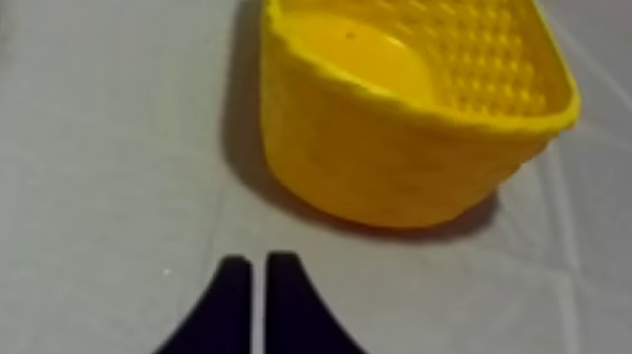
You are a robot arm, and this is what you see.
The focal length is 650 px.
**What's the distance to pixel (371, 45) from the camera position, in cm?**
Somewhere near 47.2 centimeters.

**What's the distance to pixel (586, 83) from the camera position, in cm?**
Estimated at 56.4 centimeters.

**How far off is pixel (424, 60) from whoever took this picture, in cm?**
Around 47.7 centimeters.

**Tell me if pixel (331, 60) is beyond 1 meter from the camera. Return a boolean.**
false

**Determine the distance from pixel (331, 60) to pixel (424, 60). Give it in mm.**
It comes to 78 millimeters.

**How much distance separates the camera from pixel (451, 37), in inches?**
Around 18.2 inches.

